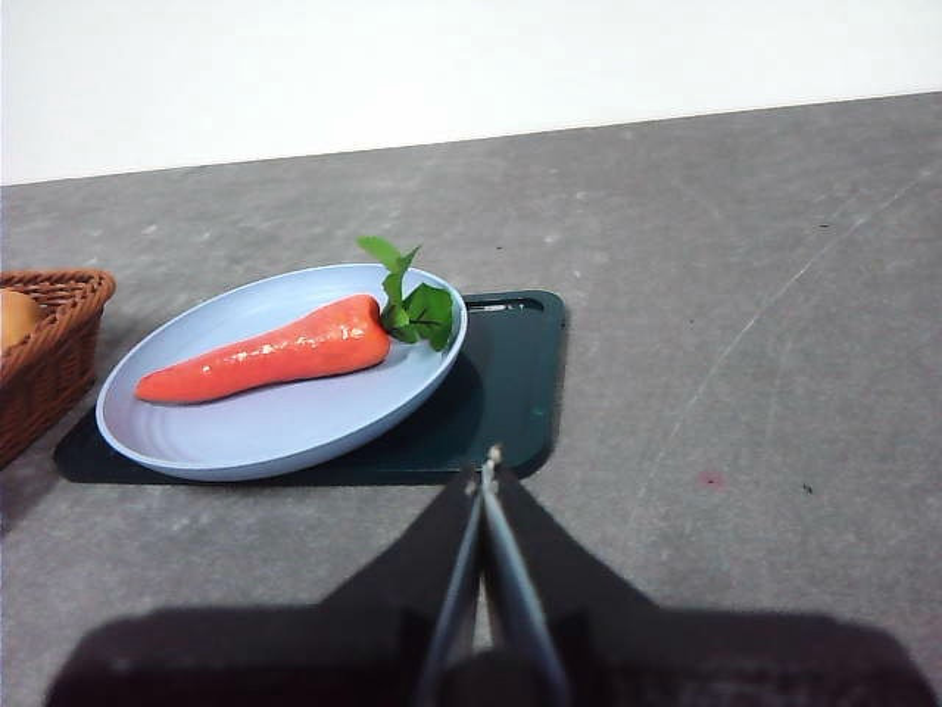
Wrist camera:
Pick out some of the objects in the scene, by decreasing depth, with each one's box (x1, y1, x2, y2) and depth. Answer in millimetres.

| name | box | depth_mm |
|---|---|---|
| yellow bread roll | [0, 289, 44, 349] | 379 |
| brown wicker basket | [0, 270, 115, 468] | 373 |
| orange toy carrot | [135, 237, 452, 404] | 362 |
| dark green tray | [54, 290, 565, 486] | 359 |
| light blue oval plate | [96, 264, 468, 482] | 348 |

